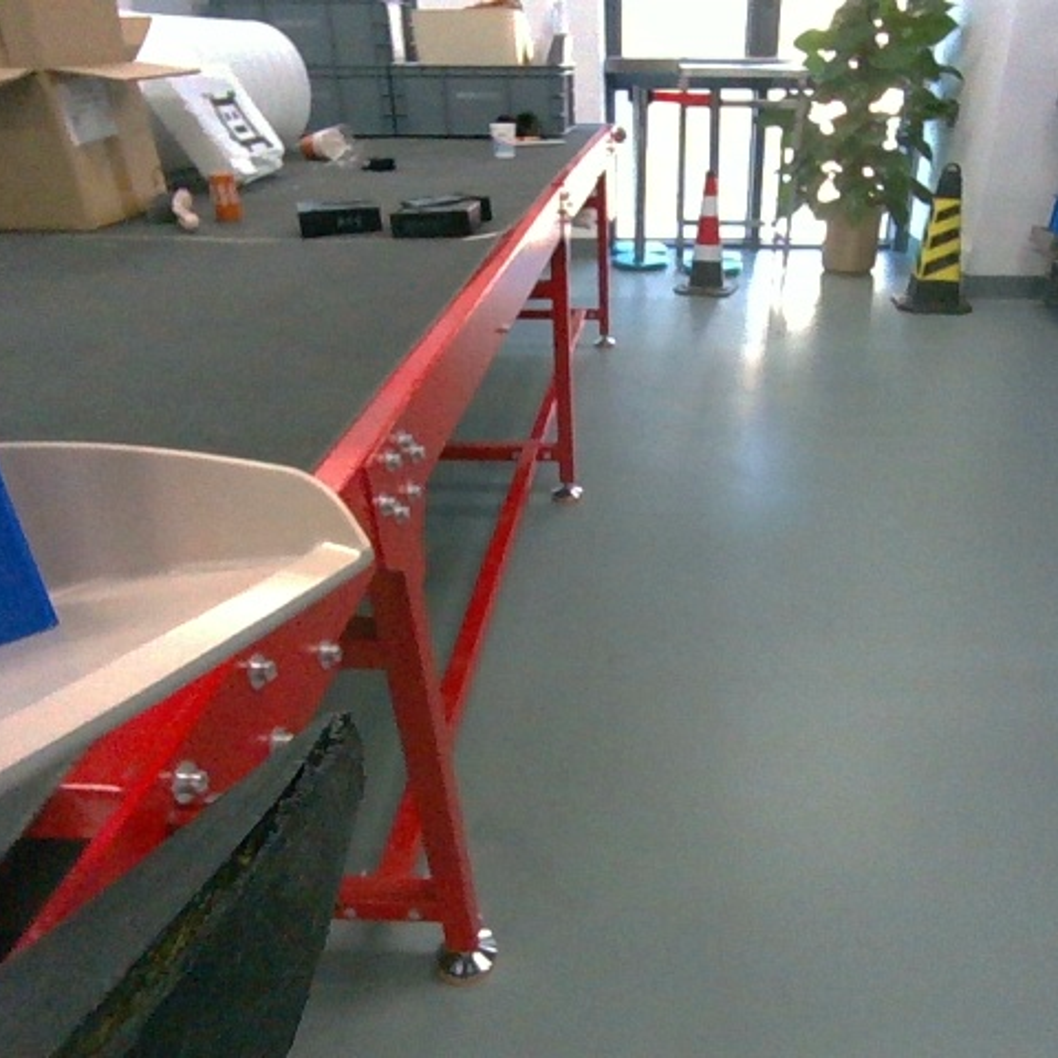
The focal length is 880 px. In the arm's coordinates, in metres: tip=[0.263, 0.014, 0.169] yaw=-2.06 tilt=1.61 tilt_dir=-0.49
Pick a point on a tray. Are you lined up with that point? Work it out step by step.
Tray: at (137, 596)
Spot straight below the gripper: below the image
Offset right in the image ≈ -0.182 m
Offset up in the image ≈ 0.173 m
Image right, in the arm's axes = (cos(yaw), sin(yaw)) = (cos(-2.06), sin(-2.06)) = (-0.470, -0.883)
Image up, in the arm's axes = (-sin(yaw), cos(yaw)) = (0.883, -0.470)
Move = offset right × image right + offset up × image up = -0.182 × (-0.470, -0.883) + 0.173 × (0.883, -0.470) = (0.238, 0.079) m
Target = tip + move = (0.263, 0.014) + (0.238, 0.079) = (0.501, 0.093) m
Distance to move = √(0.238² + 0.079²) = 0.251 m
Lined up (within 0.02 m)? 0.251 ≥ 0.02, so no
